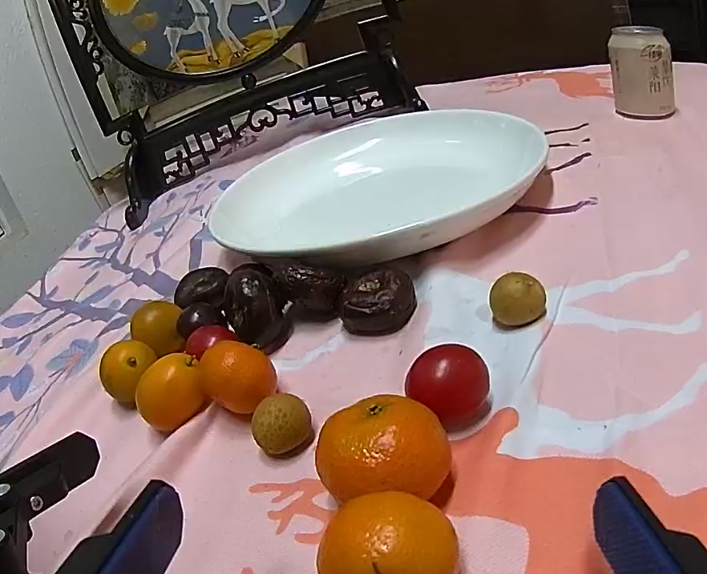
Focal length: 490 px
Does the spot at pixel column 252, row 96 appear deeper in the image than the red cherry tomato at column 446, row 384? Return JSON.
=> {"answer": true}
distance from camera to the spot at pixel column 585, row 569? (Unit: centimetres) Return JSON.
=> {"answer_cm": 11.7}
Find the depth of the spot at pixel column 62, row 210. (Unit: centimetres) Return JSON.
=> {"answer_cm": 133.1}
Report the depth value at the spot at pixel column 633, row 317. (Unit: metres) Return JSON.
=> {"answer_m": 0.198}
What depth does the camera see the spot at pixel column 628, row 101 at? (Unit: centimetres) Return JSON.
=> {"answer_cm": 40.8}
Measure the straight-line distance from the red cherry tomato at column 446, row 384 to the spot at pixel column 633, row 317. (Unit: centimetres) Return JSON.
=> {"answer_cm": 9.9}
